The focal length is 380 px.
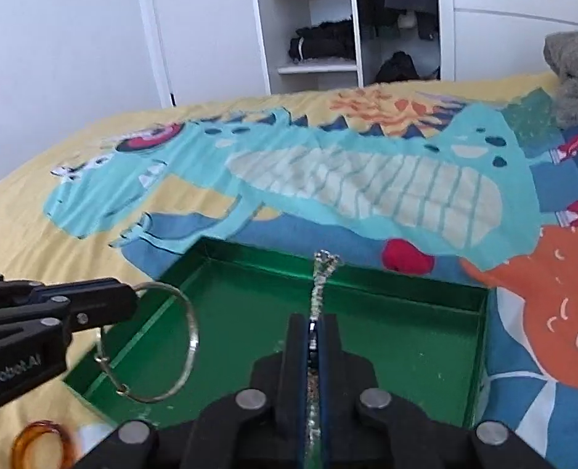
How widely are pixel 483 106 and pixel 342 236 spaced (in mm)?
563

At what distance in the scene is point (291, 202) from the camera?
488mm

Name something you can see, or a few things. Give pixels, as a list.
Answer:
- small amber translucent ring-shaped bangle (42, 453)
- thin silver wire bangle (170, 345)

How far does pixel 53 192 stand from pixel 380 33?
136.6 centimetres

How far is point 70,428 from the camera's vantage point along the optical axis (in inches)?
10.01

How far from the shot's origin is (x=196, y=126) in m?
0.844

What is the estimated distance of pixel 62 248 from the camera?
19.09 inches

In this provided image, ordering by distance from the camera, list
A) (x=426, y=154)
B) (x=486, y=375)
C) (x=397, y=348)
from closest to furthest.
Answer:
(x=486, y=375), (x=397, y=348), (x=426, y=154)

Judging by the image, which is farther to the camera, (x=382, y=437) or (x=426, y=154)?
(x=426, y=154)

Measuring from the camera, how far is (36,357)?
96 millimetres

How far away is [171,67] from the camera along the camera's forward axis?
225.4 cm

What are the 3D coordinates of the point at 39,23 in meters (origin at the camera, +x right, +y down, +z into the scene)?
(-1.366, -1.106, 1.462)

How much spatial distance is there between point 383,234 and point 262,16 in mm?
1288

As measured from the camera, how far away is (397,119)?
27.87 inches

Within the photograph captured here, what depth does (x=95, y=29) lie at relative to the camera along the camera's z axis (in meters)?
1.808

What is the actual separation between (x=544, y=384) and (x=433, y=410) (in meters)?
0.083

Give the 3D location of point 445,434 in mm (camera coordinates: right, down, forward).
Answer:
(32, 43, 67)

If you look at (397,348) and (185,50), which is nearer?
(397,348)
